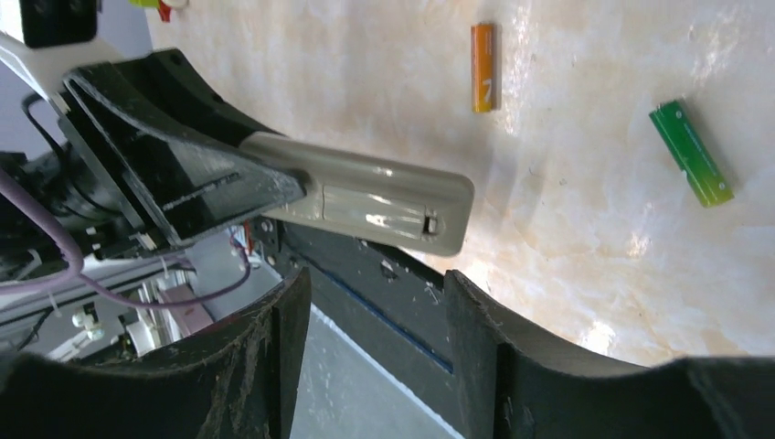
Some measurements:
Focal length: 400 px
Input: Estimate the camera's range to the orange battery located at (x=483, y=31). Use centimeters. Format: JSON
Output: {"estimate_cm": 19.6}
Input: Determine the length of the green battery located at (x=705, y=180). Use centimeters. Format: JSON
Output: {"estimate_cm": 4.3}
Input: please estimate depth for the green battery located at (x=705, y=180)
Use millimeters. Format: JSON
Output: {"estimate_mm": 148}
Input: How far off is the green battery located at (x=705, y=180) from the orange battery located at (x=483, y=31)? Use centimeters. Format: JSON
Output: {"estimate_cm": 11.8}
